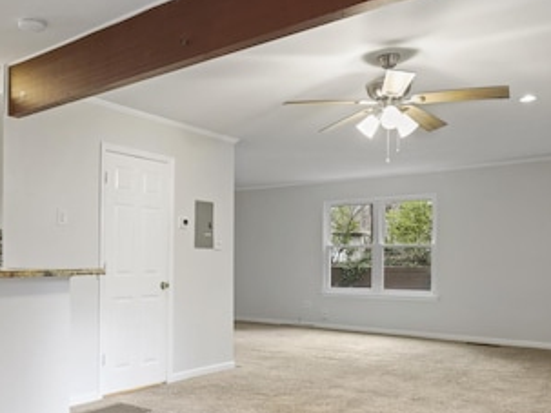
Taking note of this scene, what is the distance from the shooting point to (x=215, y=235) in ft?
19.1

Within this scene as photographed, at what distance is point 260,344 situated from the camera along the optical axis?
7.57 metres

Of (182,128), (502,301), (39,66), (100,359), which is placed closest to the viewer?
(39,66)

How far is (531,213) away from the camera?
316 inches

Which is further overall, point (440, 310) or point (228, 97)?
point (440, 310)

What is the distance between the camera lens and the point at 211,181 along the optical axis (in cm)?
586

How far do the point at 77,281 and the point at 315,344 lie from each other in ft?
13.7

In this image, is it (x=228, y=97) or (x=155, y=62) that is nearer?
(x=155, y=62)

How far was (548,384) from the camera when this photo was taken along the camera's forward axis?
5.61 metres

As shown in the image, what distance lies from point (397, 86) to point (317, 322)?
612cm

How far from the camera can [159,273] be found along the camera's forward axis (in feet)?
16.8

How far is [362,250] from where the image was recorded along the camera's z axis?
9.36 m

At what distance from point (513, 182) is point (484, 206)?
45 centimetres

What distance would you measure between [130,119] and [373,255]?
17.4ft

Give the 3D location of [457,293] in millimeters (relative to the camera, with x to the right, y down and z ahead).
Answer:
(2480, 1242, 8483)

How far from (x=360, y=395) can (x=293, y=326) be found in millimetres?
4698

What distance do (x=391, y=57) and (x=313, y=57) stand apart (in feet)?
1.59

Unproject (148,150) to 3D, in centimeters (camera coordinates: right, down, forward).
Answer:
(-114, -49, 512)

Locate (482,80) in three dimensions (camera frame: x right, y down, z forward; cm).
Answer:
(147, -89, 462)

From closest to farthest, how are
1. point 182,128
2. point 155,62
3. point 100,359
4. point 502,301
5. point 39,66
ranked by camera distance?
point 155,62 → point 39,66 → point 100,359 → point 182,128 → point 502,301

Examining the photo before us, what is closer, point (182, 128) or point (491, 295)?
point (182, 128)

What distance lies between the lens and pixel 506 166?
826 centimetres

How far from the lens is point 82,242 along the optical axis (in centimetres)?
441
